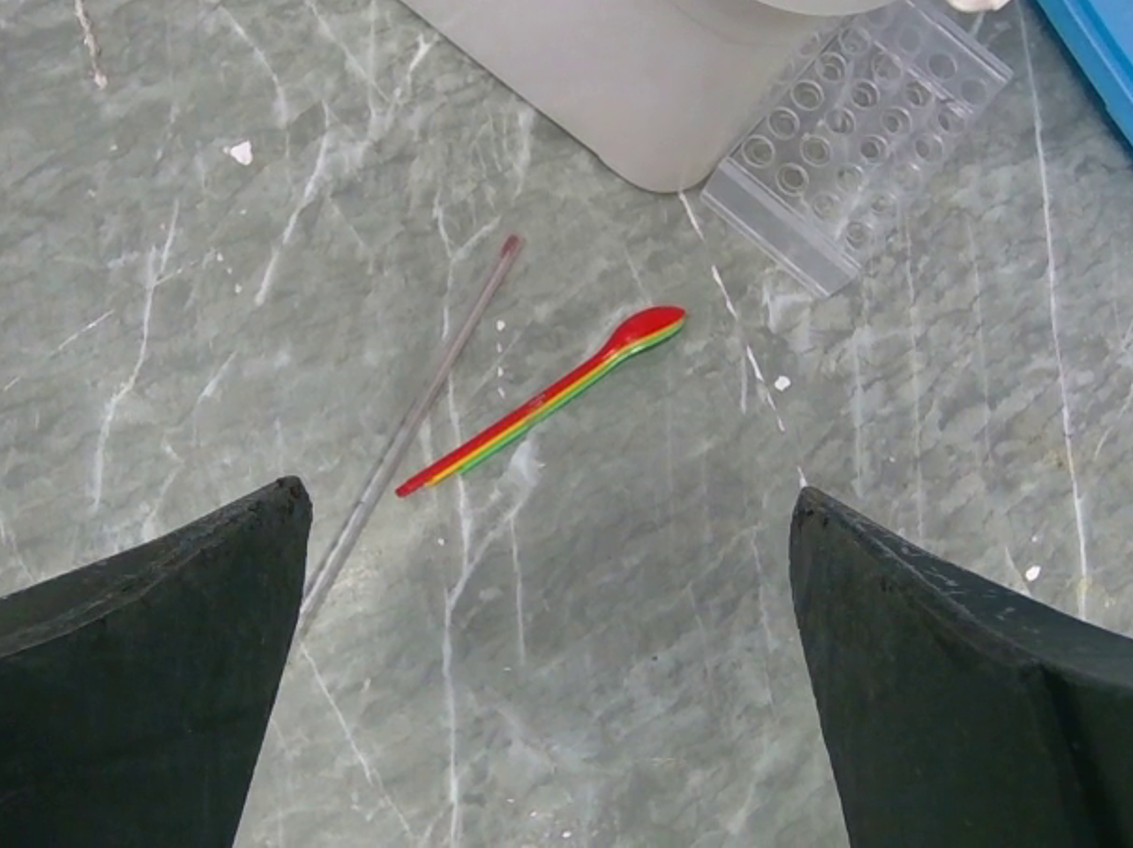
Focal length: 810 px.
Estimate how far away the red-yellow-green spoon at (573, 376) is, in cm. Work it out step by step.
Real span ≈ 14.6 cm
Endpoints: (397, 494), (679, 307)
Span in the image = sqrt((679 - 397)^2 + (494 - 307)^2) = 338 px
Distance = focal length * real span / span in the image = 810 * 14.6 / 338 = 35.0 cm
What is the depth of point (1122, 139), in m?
0.41
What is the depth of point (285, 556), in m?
0.14
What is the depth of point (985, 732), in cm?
7.7
